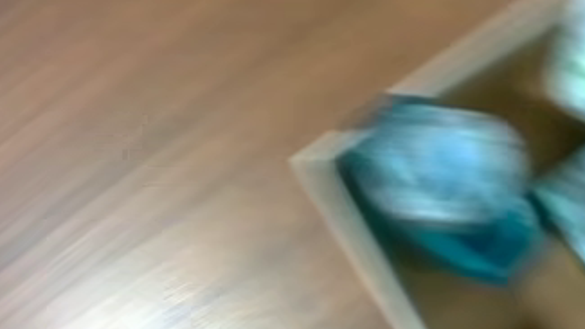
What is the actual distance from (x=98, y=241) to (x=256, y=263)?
100 millimetres

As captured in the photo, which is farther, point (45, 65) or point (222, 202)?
point (45, 65)

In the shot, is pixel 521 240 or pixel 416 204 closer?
pixel 416 204

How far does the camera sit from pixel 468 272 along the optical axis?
18.8cm

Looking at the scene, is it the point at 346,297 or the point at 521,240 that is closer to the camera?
the point at 521,240

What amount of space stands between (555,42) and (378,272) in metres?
0.128

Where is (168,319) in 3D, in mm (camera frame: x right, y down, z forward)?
(-70, 90, 351)

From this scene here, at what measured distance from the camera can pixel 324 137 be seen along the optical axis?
341mm

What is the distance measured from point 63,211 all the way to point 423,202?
11.34 inches

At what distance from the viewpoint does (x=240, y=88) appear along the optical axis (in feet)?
1.182

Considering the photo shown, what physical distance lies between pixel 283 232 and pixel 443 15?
156mm

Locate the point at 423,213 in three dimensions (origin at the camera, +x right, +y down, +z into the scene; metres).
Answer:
(0.035, 0.013, 0.150)

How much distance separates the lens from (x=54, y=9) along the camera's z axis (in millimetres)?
404

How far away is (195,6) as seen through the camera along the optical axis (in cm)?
37.7

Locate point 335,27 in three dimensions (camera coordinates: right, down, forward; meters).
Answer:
(0.027, -0.080, 0.350)

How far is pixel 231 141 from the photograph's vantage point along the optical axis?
1.171 feet

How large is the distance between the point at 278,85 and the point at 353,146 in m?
0.131

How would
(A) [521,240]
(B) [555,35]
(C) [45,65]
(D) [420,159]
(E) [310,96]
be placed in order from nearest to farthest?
(D) [420,159] → (A) [521,240] → (B) [555,35] → (E) [310,96] → (C) [45,65]

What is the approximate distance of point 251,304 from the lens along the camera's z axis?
1.110ft

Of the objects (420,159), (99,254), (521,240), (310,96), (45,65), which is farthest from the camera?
(45,65)

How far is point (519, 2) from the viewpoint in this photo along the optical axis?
0.321 m

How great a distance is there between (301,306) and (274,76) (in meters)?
0.135

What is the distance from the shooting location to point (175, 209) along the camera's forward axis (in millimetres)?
360
